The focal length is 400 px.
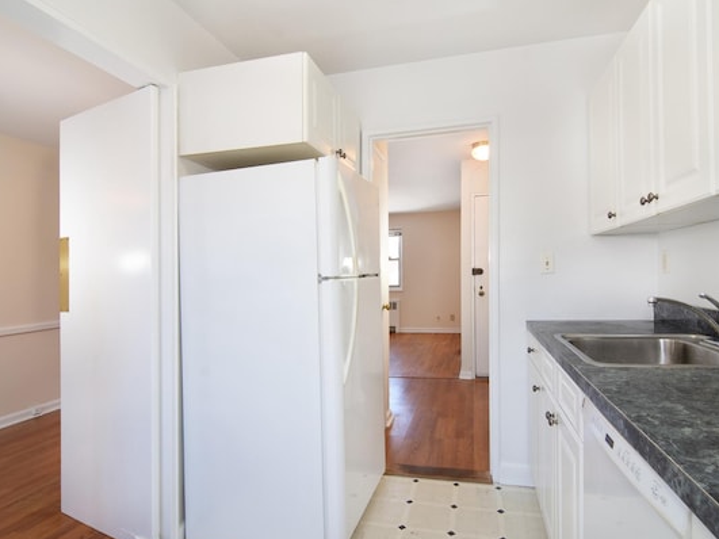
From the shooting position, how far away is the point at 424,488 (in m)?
2.15

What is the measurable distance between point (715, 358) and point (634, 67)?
110 centimetres

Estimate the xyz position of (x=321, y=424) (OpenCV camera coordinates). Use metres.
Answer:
(-0.15, 0.62, 1.57)

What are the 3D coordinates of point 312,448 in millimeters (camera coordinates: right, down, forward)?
(-188, 715, 1574)

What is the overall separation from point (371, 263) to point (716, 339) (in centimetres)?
144

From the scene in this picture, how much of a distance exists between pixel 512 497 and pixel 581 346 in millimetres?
959

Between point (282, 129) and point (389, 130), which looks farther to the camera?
point (389, 130)

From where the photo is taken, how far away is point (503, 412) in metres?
2.21

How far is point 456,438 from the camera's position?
9.21ft

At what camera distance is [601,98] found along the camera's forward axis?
1874 millimetres

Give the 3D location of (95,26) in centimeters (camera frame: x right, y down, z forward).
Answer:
(-94, -86, 144)

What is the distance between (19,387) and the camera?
3.35 m

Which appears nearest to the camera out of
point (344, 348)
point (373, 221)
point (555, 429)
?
point (555, 429)

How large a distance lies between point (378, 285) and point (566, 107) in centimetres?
141

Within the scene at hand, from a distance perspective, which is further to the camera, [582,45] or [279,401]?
[582,45]

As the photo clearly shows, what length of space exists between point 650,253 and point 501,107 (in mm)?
1117

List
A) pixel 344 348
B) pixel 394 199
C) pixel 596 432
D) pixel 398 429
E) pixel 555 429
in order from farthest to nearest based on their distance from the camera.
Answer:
pixel 394 199, pixel 398 429, pixel 344 348, pixel 555 429, pixel 596 432

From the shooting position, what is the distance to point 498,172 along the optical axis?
2239 millimetres

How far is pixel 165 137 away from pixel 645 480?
1993 millimetres

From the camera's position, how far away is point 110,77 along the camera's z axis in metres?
2.38

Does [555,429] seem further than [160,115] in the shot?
No

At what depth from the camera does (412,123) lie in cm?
238

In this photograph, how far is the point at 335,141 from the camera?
6.68ft
